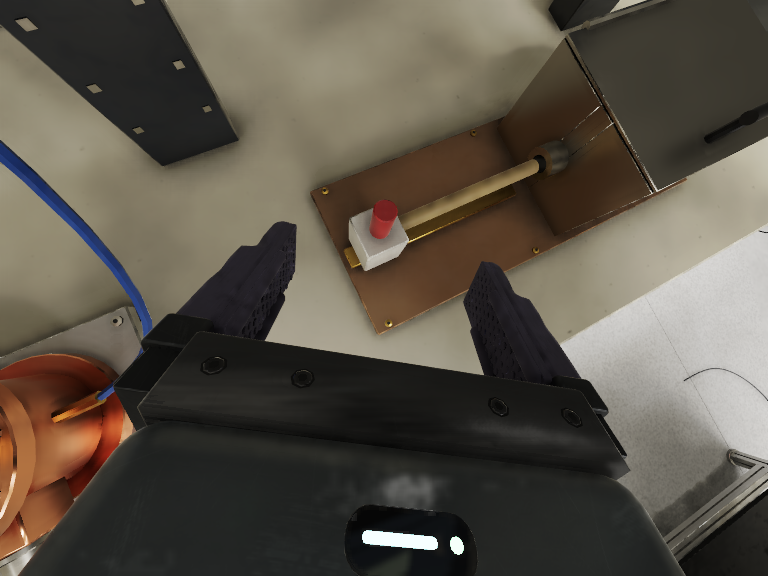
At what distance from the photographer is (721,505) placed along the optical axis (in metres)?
1.146

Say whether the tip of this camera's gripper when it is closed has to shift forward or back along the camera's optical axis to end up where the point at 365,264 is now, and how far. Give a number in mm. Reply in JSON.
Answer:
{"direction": "forward", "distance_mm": 116}

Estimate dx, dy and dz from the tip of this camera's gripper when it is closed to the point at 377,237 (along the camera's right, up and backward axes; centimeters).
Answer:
(-0.7, 3.1, -8.8)

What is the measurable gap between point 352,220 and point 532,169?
0.607ft

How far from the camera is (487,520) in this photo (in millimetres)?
45

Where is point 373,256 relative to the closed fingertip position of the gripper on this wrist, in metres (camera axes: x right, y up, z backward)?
(-0.010, 0.015, -0.090)

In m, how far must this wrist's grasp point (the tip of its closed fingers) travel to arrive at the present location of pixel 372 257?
0.092

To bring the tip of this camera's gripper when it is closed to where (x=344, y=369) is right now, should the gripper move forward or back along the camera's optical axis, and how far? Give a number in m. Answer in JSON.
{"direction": "back", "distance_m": 0.089}

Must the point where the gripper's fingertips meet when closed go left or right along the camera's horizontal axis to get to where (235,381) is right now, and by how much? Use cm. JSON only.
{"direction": "left", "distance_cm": 3.0}

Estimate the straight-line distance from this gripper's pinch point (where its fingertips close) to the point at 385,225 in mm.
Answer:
68

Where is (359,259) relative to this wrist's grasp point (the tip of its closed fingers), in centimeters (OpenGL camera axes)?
(-2.6, 1.7, -13.8)

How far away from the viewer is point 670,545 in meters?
1.100

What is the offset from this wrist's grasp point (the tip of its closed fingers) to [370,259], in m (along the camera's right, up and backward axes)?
(-0.013, 0.013, -0.092)

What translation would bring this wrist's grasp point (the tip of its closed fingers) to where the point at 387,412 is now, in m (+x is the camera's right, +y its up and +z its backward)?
(-0.001, -0.037, 0.096)

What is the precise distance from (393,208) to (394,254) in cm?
7.5

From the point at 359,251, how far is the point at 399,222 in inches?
1.84

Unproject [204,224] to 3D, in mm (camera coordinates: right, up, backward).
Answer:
(-186, 66, -298)

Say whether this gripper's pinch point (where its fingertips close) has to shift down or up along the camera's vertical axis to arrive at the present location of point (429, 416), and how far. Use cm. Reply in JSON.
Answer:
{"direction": "down", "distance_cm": 3.8}

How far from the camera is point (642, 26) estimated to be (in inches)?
9.69

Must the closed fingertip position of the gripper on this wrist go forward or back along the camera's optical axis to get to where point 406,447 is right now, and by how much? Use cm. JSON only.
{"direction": "back", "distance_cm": 9.9}
